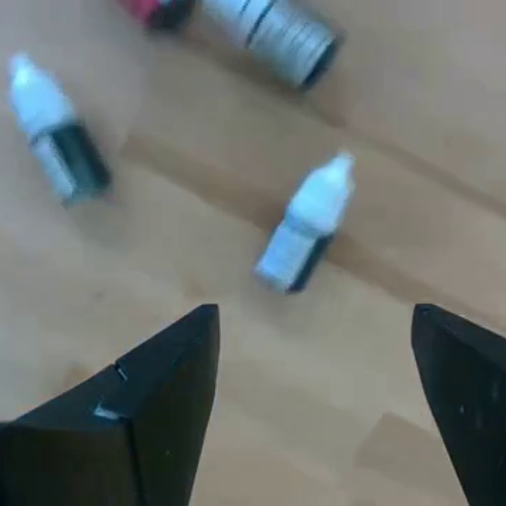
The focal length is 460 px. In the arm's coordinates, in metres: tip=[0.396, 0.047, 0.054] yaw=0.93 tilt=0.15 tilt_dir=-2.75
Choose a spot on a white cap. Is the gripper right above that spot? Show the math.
White cap: pixel (321, 201)
Going straight down, the gripper lands at: (333, 257)
Gap right in the image: about -0.005 m
Gap up in the image: about 0.023 m
Image right, in the arm's axes = (cos(yaw), sin(yaw)) = (cos(0.93), sin(0.93)) = (0.598, 0.802)
Image up, in the arm's axes = (-sin(yaw), cos(yaw)) = (-0.802, 0.598)
Move = gap right * image right + gap up * image up = -0.005 * (0.598, 0.802) + 0.023 * (-0.802, 0.598) = (-0.021, 0.010) m
Goal = tip + move = (0.396, 0.047) + (-0.021, 0.010) = (0.375, 0.057) m
Length of the move = sqrt((-0.021)^2 + 0.010^2) = 0.023 m
Lined up (within 0.02 m)? 0.023 >= 0.02, so no
